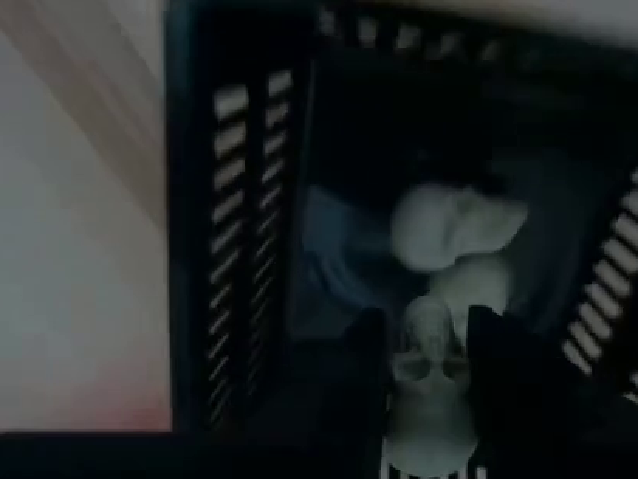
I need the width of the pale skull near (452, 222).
19 mm
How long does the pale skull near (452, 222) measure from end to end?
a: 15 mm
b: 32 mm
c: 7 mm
b
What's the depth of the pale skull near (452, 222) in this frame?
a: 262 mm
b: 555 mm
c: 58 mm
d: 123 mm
d
